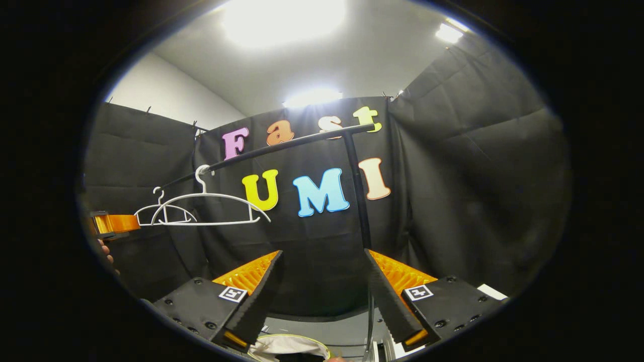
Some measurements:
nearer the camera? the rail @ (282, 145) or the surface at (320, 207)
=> The rail @ (282, 145).
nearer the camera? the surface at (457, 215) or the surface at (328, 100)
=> The surface at (457, 215).
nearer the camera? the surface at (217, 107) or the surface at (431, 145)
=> The surface at (431, 145).
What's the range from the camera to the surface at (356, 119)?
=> 113.6 centimetres.
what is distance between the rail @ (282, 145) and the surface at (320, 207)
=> 71.6 centimetres.
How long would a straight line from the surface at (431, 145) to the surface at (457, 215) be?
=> 46.0 centimetres.
